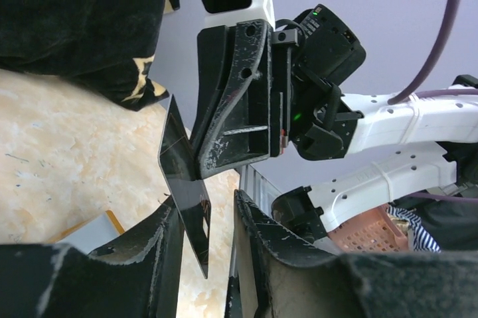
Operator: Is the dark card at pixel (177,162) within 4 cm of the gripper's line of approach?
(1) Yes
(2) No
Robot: (1)
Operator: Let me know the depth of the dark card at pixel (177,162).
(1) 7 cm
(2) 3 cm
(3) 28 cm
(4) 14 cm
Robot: (4)
